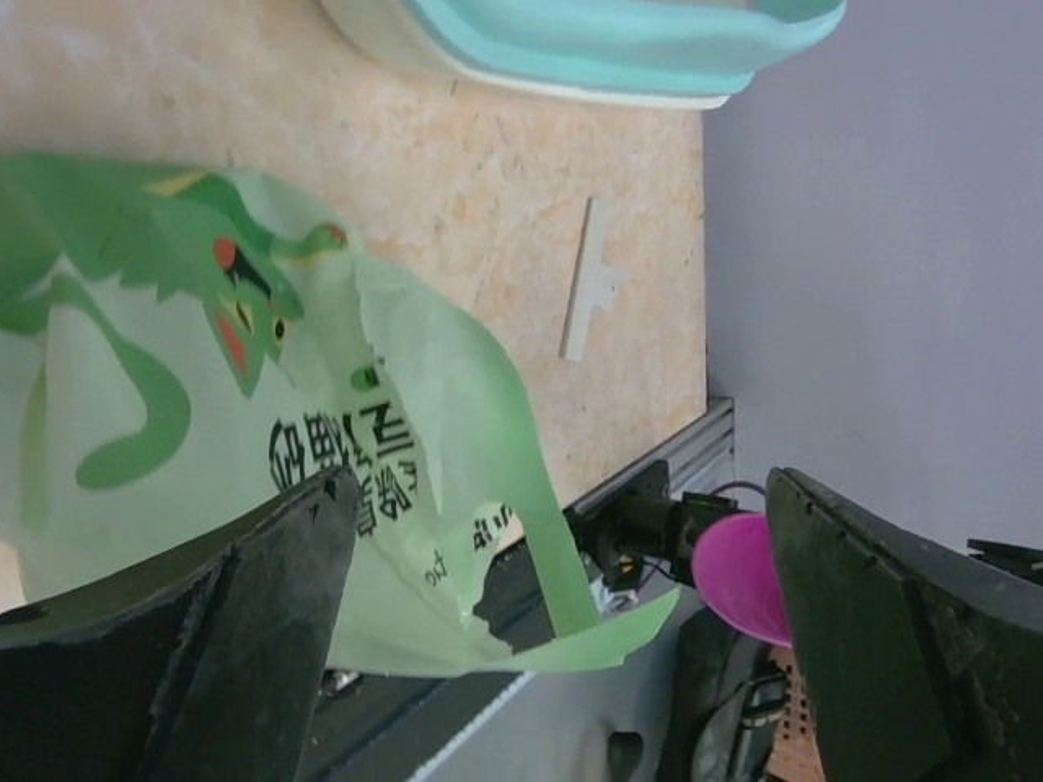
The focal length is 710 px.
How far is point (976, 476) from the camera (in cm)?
81.6
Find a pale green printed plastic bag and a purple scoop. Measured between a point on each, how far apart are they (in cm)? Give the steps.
Pale green printed plastic bag: pixel (149, 346), depth ~ 21.0 cm
Purple scoop: pixel (734, 561), depth ~ 31.0 cm
Difference across the image ~ 21.9 cm
Depth difference = 31.0 - 21.0 = 10.0 cm
Distance = sqrt(difference across the image**2 + depth difference**2) = sqrt(21.9**2 + 10.0**2) = 24.1 cm
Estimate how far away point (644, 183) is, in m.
0.723
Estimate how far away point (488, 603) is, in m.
0.573
